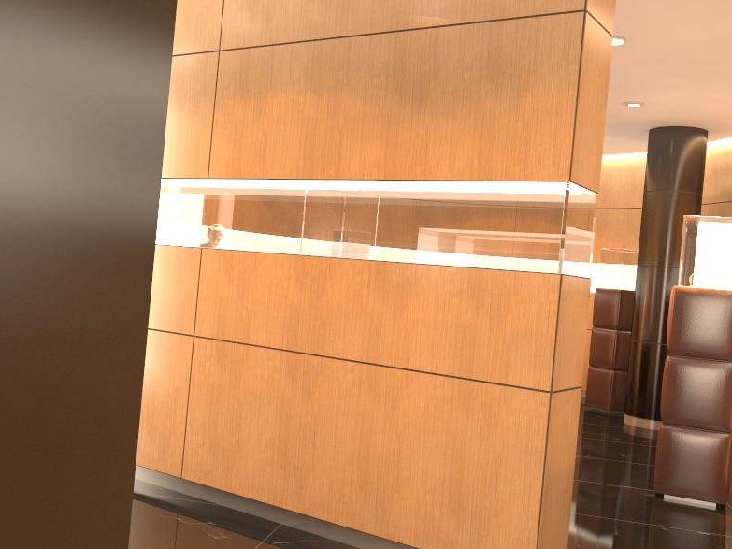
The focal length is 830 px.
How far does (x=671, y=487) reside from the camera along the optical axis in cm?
587

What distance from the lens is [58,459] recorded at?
72cm

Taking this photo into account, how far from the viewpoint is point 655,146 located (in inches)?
366

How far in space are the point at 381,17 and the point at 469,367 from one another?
1810mm

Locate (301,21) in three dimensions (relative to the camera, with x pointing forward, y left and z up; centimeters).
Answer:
(448, 35, 137)

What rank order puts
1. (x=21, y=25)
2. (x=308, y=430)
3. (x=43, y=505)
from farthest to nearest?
(x=308, y=430) → (x=43, y=505) → (x=21, y=25)

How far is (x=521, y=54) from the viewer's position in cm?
379

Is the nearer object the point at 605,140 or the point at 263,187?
the point at 263,187

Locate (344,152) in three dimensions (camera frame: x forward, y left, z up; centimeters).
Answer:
(428, 11, 63)

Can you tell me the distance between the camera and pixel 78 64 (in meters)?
0.71

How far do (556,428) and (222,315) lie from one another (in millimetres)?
1974

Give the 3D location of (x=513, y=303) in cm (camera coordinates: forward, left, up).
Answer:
(375, -66, -13)

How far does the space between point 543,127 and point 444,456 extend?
1.57 metres

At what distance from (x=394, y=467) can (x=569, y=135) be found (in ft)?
5.76

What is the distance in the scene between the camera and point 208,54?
4839 mm

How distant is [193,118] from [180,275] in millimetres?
933

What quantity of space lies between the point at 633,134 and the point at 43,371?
9.86 metres

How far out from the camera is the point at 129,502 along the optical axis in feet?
2.60

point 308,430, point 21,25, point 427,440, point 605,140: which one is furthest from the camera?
point 605,140

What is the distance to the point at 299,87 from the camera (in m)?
4.46

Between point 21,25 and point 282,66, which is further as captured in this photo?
point 282,66

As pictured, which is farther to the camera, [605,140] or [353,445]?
[605,140]

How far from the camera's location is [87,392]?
74 cm
